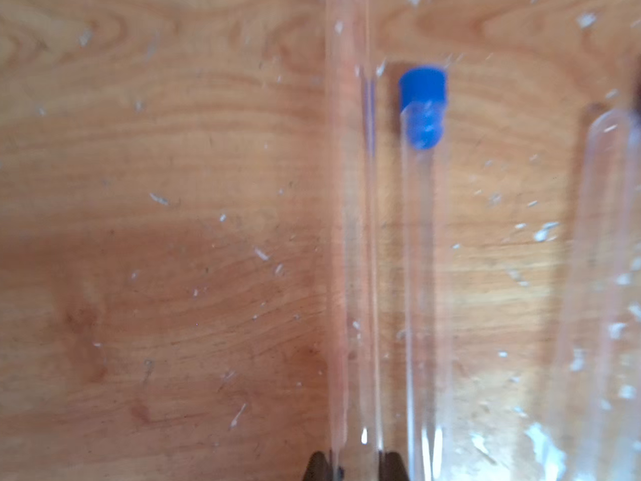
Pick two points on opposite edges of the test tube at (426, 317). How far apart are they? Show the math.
Actual span ~ 1.6 cm
Opposite edges: (405, 318), (449, 317)
Span in pixels = sqrt((449 - 405)**2 + (318 - 317)**2) = 44 px
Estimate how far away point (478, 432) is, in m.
0.12
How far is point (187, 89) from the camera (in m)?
0.12
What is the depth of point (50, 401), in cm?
11.5
